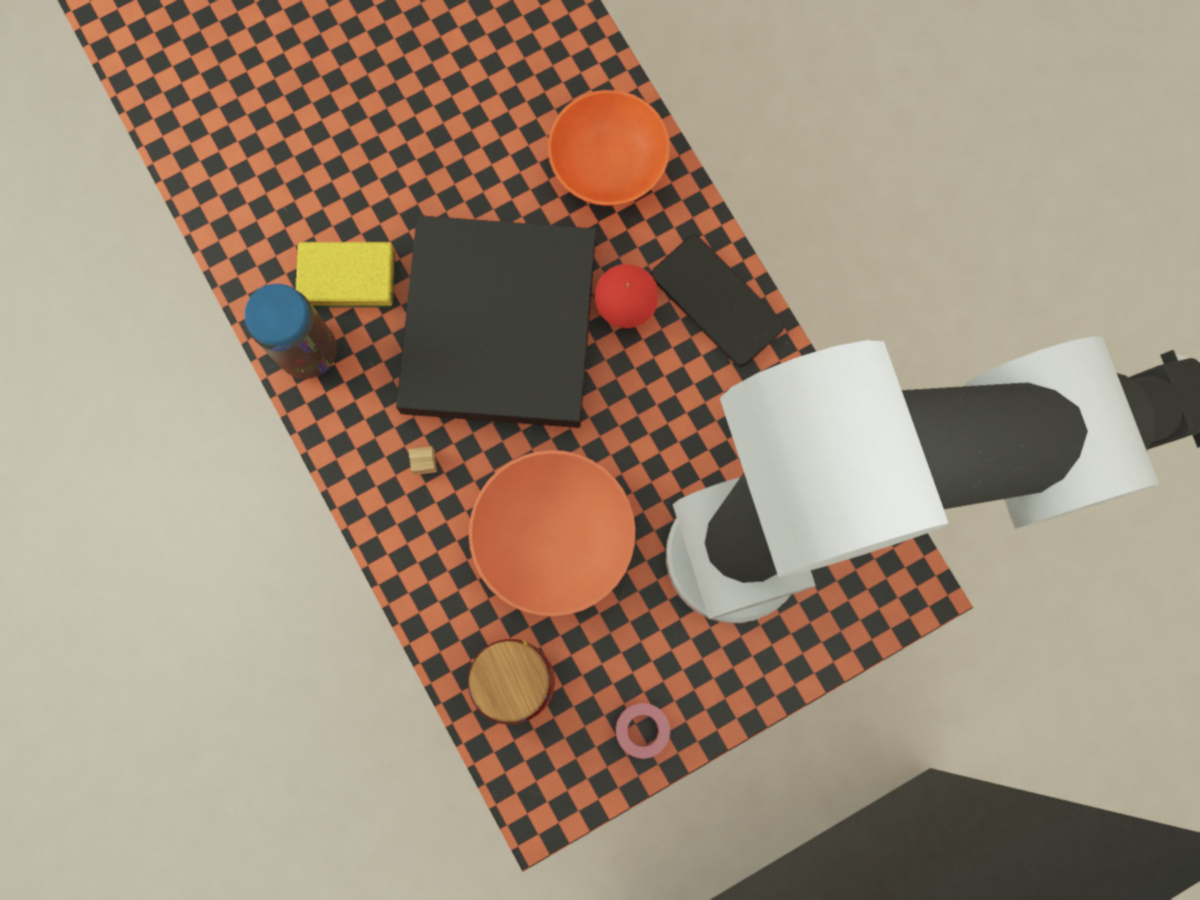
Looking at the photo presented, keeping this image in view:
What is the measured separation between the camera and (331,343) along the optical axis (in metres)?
1.386

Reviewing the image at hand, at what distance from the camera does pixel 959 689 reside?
81.84 inches

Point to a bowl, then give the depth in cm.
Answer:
(552,533), 138.1 cm

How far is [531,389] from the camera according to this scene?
137.6 centimetres

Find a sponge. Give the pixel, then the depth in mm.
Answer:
[346,274], 1408 mm

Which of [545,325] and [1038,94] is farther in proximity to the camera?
[1038,94]

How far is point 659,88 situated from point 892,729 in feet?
3.738

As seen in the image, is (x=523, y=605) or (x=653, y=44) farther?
(x=653, y=44)

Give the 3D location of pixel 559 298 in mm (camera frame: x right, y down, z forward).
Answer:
(-43, -161, 1393)

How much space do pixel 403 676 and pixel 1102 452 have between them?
1373 mm

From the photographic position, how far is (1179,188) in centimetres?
222.9

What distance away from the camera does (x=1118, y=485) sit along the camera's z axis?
93.4 centimetres

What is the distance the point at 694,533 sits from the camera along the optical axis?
1.249 meters

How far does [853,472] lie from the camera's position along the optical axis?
753mm

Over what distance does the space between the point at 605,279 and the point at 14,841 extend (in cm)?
137.2

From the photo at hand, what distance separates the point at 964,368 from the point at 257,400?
1170 millimetres

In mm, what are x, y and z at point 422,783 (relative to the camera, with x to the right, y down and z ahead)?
(-278, 522, 2051)

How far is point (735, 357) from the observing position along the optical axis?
4.631 ft

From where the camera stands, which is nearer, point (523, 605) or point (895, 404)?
point (895, 404)
